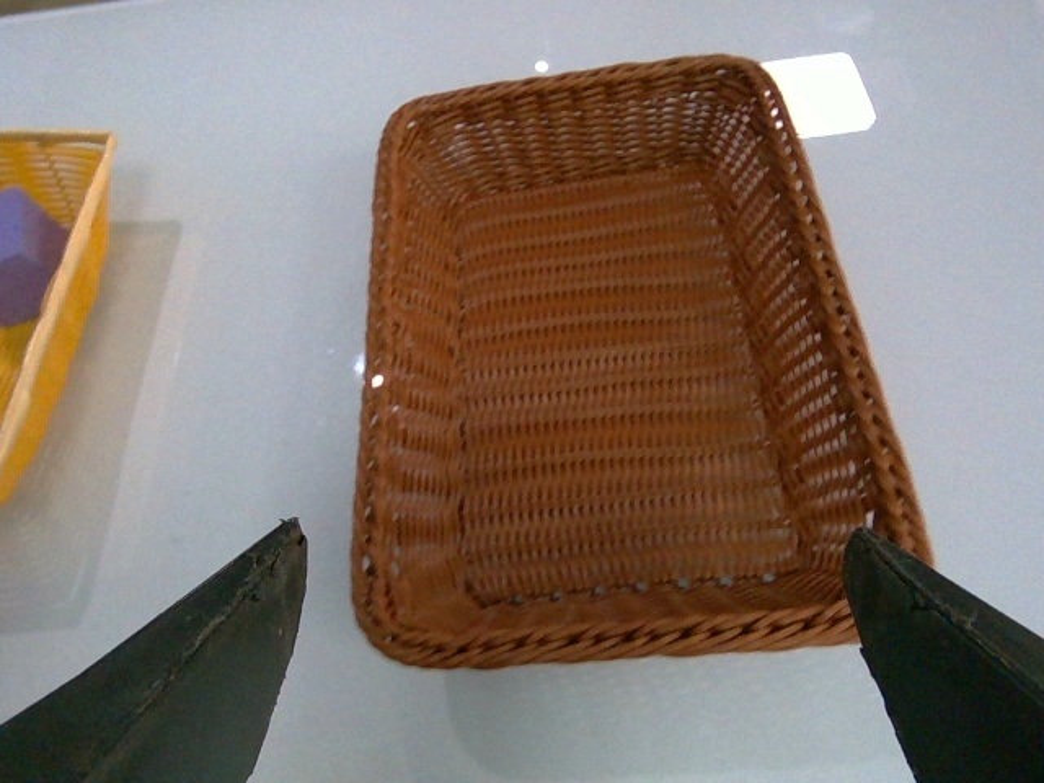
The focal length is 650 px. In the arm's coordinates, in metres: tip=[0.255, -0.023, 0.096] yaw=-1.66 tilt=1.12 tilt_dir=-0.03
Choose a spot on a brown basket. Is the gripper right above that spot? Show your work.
Brown basket: pixel (628, 447)
Spot straight below the gripper: (592, 735)
Offset right in the picture ≈ 0.026 m
Offset up in the picture ≈ 0.140 m
Picture right, in the arm's axes = (cos(yaw), sin(yaw)) = (cos(-1.66), sin(-1.66)) = (-0.089, -0.996)
Picture up, in the arm's axes = (-sin(yaw), cos(yaw)) = (0.996, -0.089)
Move = offset right × picture right + offset up × picture up = 0.026 × (-0.089, -0.996) + 0.140 × (0.996, -0.089) = (0.137, -0.038) m
Goal = tip + move = (0.255, -0.023) + (0.137, -0.038) = (0.392, -0.061) m
Length of the move = √(0.137² + (-0.038)²) = 0.142 m
Lined up (within 0.02 m)? 0.142 ≥ 0.02, so no
